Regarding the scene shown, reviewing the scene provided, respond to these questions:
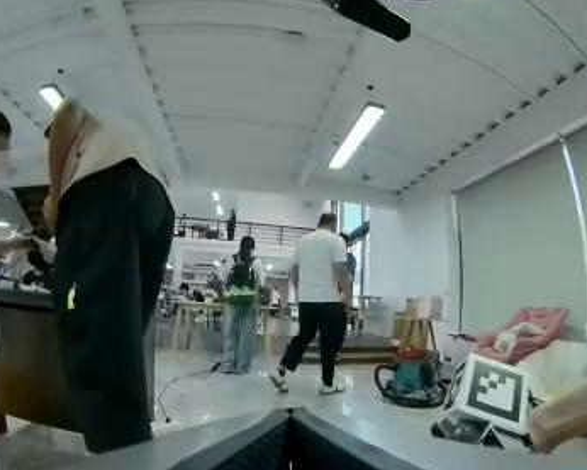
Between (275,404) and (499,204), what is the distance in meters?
3.481

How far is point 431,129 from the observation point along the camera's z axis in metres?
2.921

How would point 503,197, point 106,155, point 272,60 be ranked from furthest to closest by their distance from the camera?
1. point 503,197
2. point 272,60
3. point 106,155

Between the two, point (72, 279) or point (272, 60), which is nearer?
point (72, 279)

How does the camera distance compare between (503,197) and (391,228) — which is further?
(391,228)

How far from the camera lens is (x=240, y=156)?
12.594 ft

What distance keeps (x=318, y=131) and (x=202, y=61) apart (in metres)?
1.497

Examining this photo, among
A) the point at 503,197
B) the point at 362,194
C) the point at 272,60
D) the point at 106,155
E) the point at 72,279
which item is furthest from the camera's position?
the point at 362,194

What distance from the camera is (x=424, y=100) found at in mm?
2493

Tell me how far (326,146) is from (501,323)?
315.8cm

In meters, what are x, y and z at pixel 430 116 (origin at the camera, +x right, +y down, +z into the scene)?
(1.539, -1.400, 2.697)

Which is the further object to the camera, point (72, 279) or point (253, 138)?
point (253, 138)

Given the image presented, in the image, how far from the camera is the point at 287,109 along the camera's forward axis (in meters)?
2.856

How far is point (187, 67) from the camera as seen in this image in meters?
2.231

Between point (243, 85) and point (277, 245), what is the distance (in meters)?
3.421

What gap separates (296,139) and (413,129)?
4.864ft

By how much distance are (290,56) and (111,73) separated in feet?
5.889

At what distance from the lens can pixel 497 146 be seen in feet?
8.648

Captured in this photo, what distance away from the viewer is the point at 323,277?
217.4 cm

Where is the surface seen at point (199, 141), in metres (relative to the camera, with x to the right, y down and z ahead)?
(-1.295, -1.336, 3.452)

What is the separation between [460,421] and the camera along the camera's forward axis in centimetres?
15.9

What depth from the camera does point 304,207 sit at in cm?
572.9

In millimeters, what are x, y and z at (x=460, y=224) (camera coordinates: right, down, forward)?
(2467, -223, 3461)
